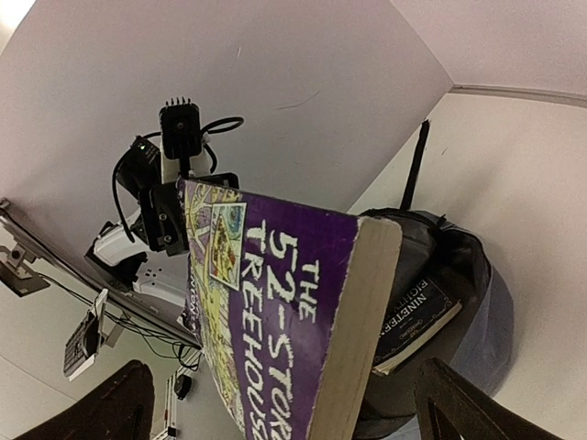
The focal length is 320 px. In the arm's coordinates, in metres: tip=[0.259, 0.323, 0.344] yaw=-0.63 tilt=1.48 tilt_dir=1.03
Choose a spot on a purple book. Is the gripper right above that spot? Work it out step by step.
Purple book: pixel (290, 279)
Where the gripper would land: (294, 378)
Gap right in the picture ≈ 0.016 m
Gap up in the picture ≈ 0.024 m
Picture right, in the arm's axes = (cos(yaw), sin(yaw)) = (cos(-0.63), sin(-0.63)) = (0.808, -0.589)
Picture up, in the arm's axes = (-sin(yaw), cos(yaw)) = (0.589, 0.808)
Move = gap right × picture right + gap up × picture up = 0.016 × (0.808, -0.589) + 0.024 × (0.589, 0.808) = (0.027, 0.010) m
Goal = tip + move = (0.259, 0.323) + (0.027, 0.010) = (0.286, 0.333) m
Distance to move = √(0.027² + 0.010²) = 0.029 m
Lined up (within 0.02 m)? 0.029 ≥ 0.02, so no
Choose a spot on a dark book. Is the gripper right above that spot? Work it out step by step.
Dark book: pixel (426, 307)
Where the gripper would land: (294, 378)
Gap right in the picture ≈ -0.026 m (measured parallel to the ground, though from here the point appears right of the landing spot)
Gap up in the picture ≈ 0.214 m
Picture right, in the arm's axes = (cos(yaw), sin(yaw)) = (cos(-0.63), sin(-0.63)) = (0.808, -0.589)
Picture up, in the arm's axes = (-sin(yaw), cos(yaw)) = (0.589, 0.808)
Move = gap right × picture right + gap up × picture up = -0.026 × (0.808, -0.589) + 0.214 × (0.589, 0.808) = (0.105, 0.188) m
Goal = tip + move = (0.259, 0.323) + (0.105, 0.188) = (0.364, 0.511) m
Distance to move = √(0.105² + 0.188²) = 0.215 m
Lined up (within 0.02 m)? 0.215 ≥ 0.02, so no
